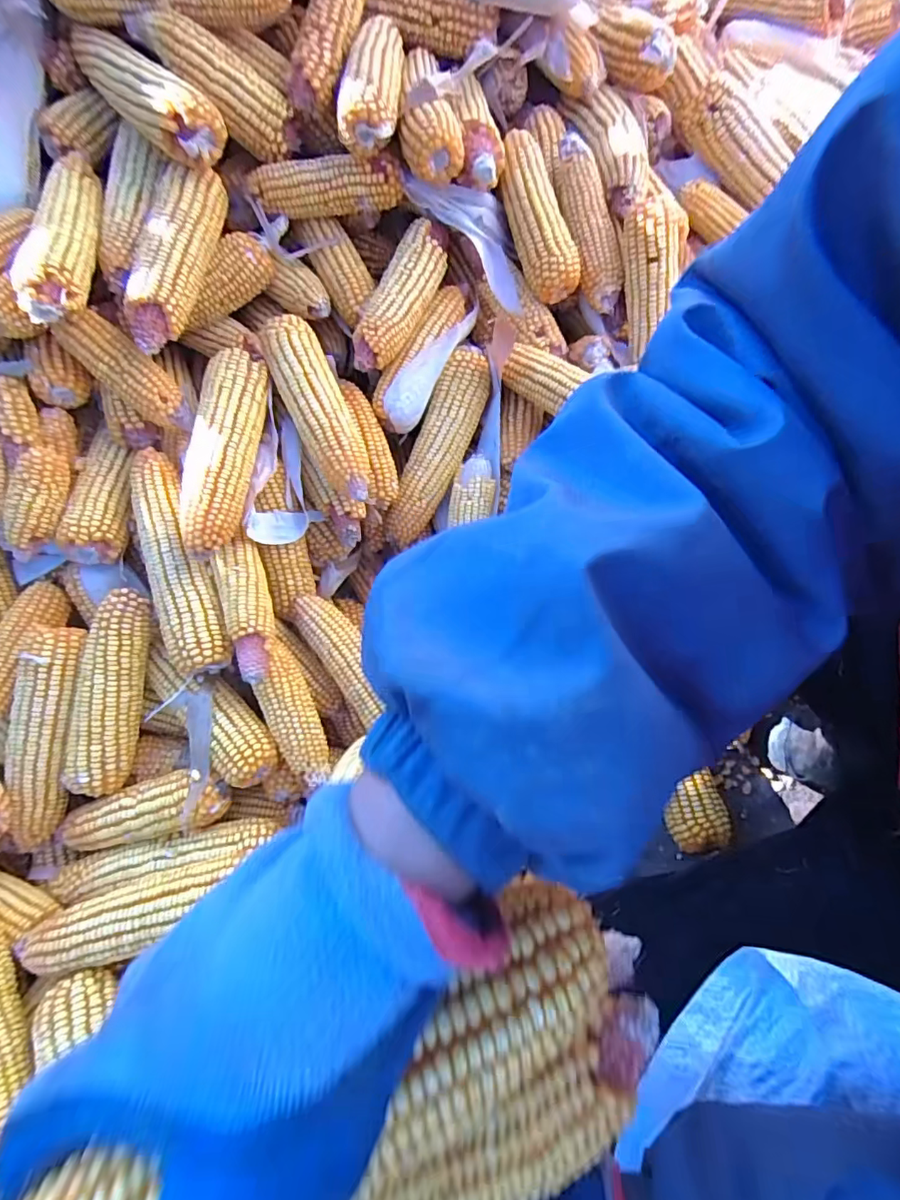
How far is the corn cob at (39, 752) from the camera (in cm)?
49.4
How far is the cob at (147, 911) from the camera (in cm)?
44.1
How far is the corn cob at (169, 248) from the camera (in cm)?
49.6
